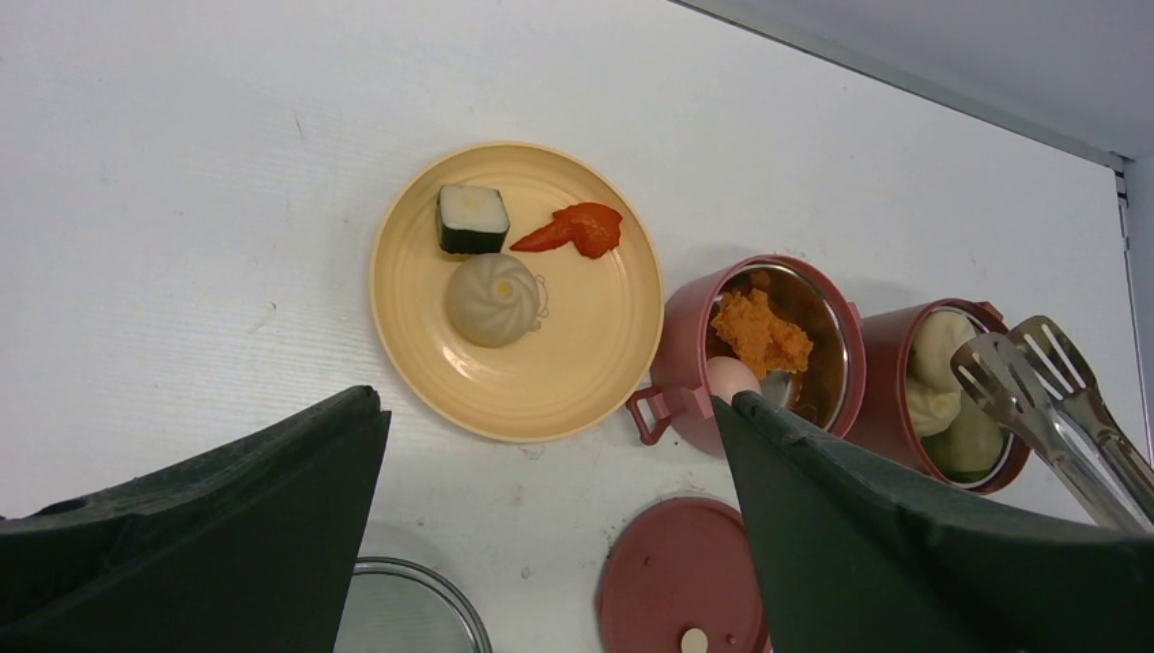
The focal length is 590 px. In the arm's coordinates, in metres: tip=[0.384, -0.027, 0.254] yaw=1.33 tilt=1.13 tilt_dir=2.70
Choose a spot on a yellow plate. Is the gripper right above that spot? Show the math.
Yellow plate: at (531, 391)
Going straight down, the gripper lands at: (417, 430)
Error right in the picture ≈ 0.072 m
Error up in the picture ≈ 0.028 m
Picture right, in the arm's axes = (cos(yaw), sin(yaw)) = (cos(1.33), sin(1.33)) = (0.238, 0.971)
Picture up, in the arm's axes = (-sin(yaw), cos(yaw)) = (-0.971, 0.238)
Move = error right · picture right + error up · picture up = 0.072 · (0.238, 0.971) + 0.028 · (-0.971, 0.238) = (-0.010, 0.077) m
Goal = tip + move = (0.384, -0.027) + (-0.010, 0.077) = (0.374, 0.050) m
Distance to move = √((-0.010)² + 0.077²) = 0.078 m
Lined up (within 0.02 m)? 0.078 ≥ 0.02, so no
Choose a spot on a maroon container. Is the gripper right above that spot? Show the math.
Maroon container: at (883, 434)
Going straight down, the gripper lands at: (417, 430)
Error right in the picture ≈ 0.316 m
Error up in the picture ≈ 0.002 m
Picture right, in the arm's axes = (cos(yaw), sin(yaw)) = (cos(1.33), sin(1.33)) = (0.238, 0.971)
Picture up, in the arm's axes = (-sin(yaw), cos(yaw)) = (-0.971, 0.238)
Move = error right · picture right + error up · picture up = 0.316 · (0.238, 0.971) + 0.002 · (-0.971, 0.238) = (0.073, 0.307) m
Goal = tip + move = (0.384, -0.027) + (0.073, 0.307) = (0.457, 0.280) m
Distance to move = √(0.073² + 0.307²) = 0.316 m
Lined up (within 0.02 m)? 0.316 ≥ 0.02, so no
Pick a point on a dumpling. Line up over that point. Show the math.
Dumpling: at (494, 298)
Going straight down, the gripper lands at: (417, 430)
Error right in the picture ≈ 0.036 m
Error up in the picture ≈ 0.080 m
Picture right, in the arm's axes = (cos(yaw), sin(yaw)) = (cos(1.33), sin(1.33)) = (0.238, 0.971)
Picture up, in the arm's axes = (-sin(yaw), cos(yaw)) = (-0.971, 0.238)
Move = error right · picture right + error up · picture up = 0.036 · (0.238, 0.971) + 0.080 · (-0.971, 0.238) = (-0.069, 0.054) m
Goal = tip + move = (0.384, -0.027) + (-0.069, 0.054) = (0.315, 0.027) m
Distance to move = √((-0.069)² + 0.054²) = 0.088 m
Lined up before the move (within 0.02 m)? 0.088 ≥ 0.02, so no
